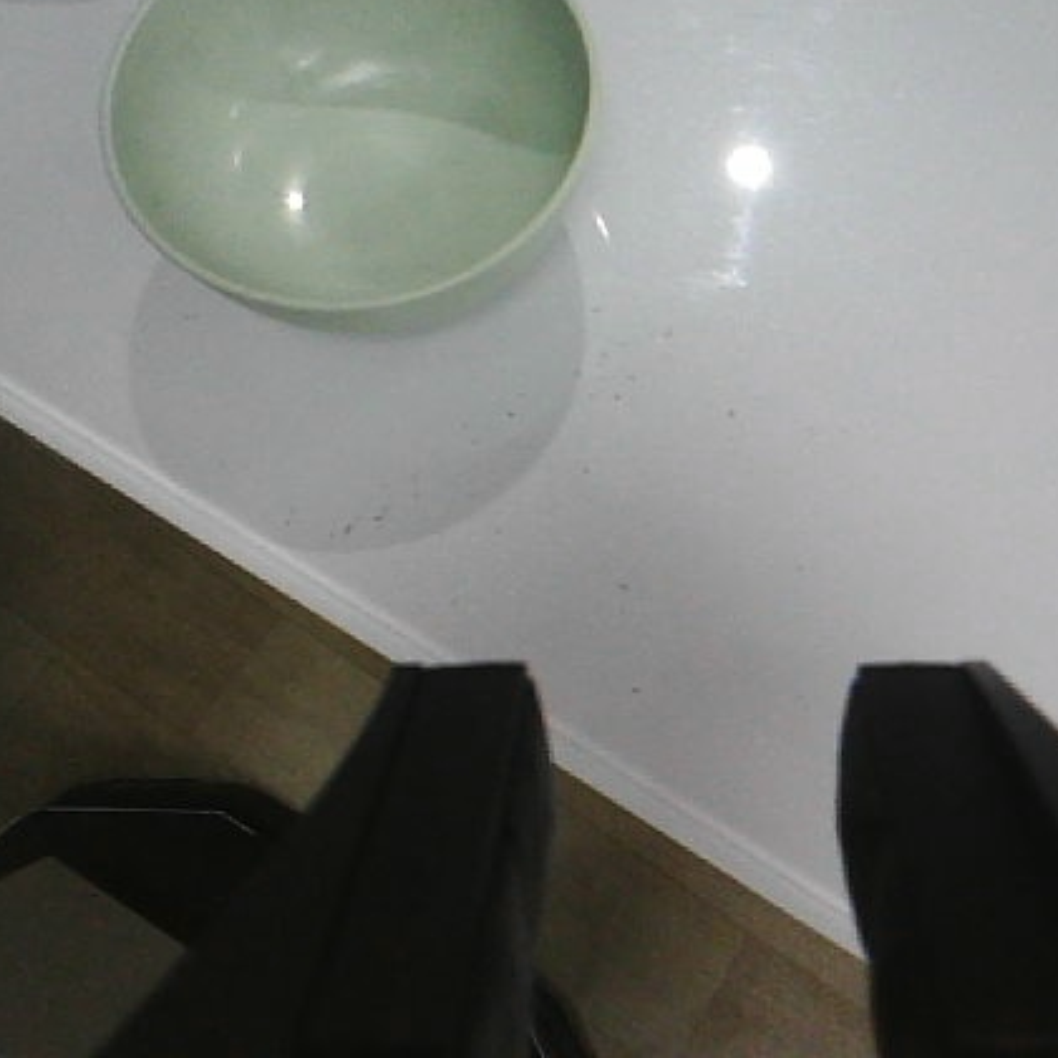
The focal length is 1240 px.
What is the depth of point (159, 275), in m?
0.38
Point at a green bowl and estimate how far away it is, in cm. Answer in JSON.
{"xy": [351, 99], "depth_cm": 39.2}
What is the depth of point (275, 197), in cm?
37.9
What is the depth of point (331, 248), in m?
0.38
